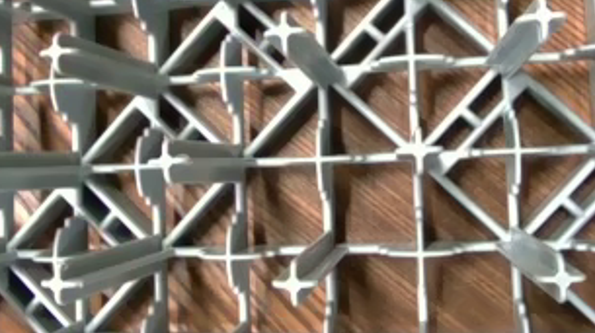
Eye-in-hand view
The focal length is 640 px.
Q: Between the surface at <49, 28> and the surface at <276, 57>, what's the distance? Roughly is fine.
A: 12 centimeters
Q: Would you say the surface at <594, 150> or the surface at <141, 324> is farther from the camera?
A: The surface at <141, 324>
Q: From the camera, how far is the surface at <49, 28>? Roughly is fine.
A: 31 centimeters
Q: What distance separates the surface at <365, 271> from the camera? Roughly is fine.
A: 28 centimeters
